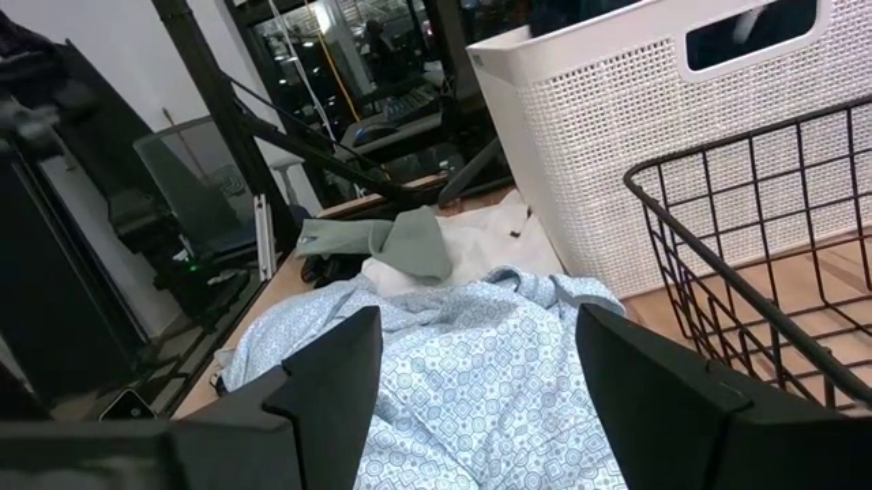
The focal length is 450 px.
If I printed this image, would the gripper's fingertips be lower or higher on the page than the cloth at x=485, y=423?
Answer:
Higher
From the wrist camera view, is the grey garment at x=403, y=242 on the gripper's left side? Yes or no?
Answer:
Yes
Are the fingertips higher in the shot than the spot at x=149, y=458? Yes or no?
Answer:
Yes
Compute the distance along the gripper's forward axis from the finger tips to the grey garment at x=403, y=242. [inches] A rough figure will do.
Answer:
15 in
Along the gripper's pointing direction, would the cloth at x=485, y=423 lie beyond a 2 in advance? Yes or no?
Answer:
Yes
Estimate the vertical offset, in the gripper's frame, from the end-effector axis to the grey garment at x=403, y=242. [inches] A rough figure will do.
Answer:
Down: 5 in
